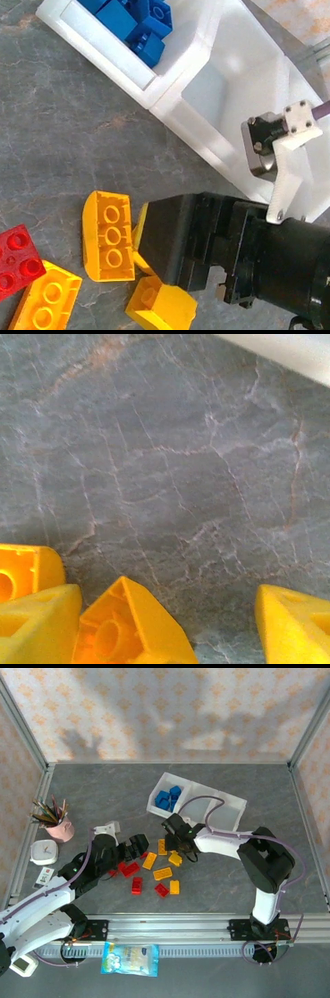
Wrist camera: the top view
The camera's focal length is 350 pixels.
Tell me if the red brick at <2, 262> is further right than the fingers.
no
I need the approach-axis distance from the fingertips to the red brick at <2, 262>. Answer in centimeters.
7.6 centimeters
